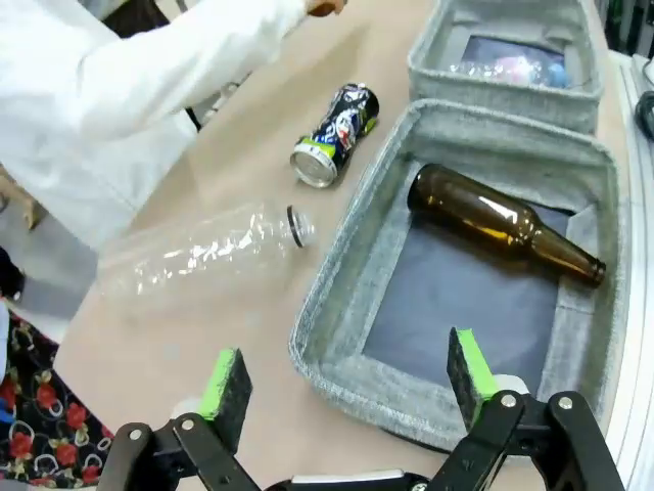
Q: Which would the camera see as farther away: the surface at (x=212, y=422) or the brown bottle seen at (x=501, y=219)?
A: the brown bottle seen at (x=501, y=219)
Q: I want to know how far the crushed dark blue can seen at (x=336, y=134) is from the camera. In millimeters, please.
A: ~399 mm
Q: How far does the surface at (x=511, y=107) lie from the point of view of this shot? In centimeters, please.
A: ~33.0 cm
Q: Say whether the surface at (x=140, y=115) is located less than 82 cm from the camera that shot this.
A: yep
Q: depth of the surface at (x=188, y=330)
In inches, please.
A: ~14.5 in
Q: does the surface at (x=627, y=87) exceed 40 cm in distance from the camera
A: yep
